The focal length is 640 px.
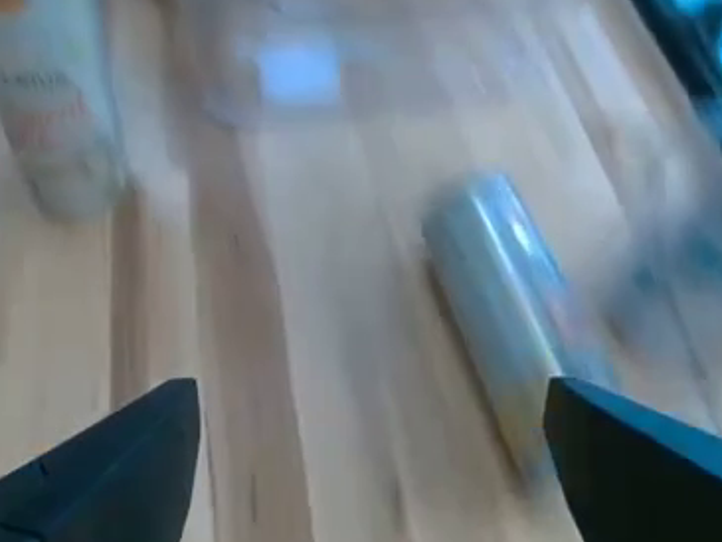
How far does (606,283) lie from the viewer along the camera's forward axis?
370mm

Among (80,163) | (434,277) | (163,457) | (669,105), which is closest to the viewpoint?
(163,457)

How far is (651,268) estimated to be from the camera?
12.63 inches

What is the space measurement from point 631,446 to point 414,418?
0.238 m

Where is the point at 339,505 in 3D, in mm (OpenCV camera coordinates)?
(-10, 106, 285)

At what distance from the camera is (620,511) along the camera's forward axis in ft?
0.281

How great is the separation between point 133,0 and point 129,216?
188 millimetres

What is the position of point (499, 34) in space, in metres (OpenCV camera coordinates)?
(0.102, -0.176, 0.491)

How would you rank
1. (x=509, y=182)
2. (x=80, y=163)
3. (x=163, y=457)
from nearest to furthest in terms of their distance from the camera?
(x=163, y=457) < (x=80, y=163) < (x=509, y=182)

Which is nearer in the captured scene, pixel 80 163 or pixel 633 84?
pixel 80 163

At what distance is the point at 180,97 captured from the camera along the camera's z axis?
1.321 feet

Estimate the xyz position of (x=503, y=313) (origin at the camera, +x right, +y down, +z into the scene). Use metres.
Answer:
(0.064, 0.020, 0.297)

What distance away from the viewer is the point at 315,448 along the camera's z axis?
0.978ft

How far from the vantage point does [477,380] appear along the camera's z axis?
332 mm

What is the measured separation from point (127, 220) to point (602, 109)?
33.0 cm

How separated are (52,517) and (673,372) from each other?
357mm

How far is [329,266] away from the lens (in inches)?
13.93

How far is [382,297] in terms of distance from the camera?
34.9 centimetres

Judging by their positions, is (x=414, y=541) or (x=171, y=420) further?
(x=414, y=541)

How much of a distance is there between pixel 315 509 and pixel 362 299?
0.113 metres

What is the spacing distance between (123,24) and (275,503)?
33.3 cm

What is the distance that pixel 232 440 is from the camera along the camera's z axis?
292 mm
